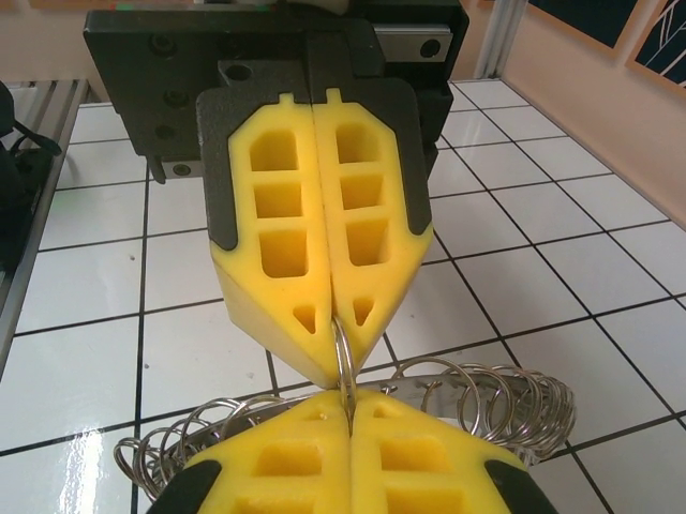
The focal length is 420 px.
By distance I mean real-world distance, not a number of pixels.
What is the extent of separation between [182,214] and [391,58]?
1.242ft

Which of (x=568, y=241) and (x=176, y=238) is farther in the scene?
(x=568, y=241)

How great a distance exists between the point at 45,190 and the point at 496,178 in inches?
21.25

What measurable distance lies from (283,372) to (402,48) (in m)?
0.267

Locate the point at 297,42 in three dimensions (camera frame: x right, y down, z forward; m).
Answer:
(-0.012, -0.057, 0.110)

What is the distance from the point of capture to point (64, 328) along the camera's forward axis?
351 millimetres

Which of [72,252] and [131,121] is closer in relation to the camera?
[131,121]

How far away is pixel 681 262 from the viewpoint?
45.6cm

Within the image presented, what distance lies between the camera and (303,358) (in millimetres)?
93

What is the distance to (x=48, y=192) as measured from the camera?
46.9 centimetres

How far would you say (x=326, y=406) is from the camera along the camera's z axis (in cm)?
8.2

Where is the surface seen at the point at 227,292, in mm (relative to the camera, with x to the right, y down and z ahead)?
(-27, 7, 98)

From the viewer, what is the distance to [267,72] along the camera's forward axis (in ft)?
0.345

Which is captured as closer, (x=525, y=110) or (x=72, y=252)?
(x=72, y=252)

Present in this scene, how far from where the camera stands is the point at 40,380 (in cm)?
31.8

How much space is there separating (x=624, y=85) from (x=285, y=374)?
604mm

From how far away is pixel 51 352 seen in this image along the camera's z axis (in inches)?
13.16

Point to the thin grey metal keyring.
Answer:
(344, 364)
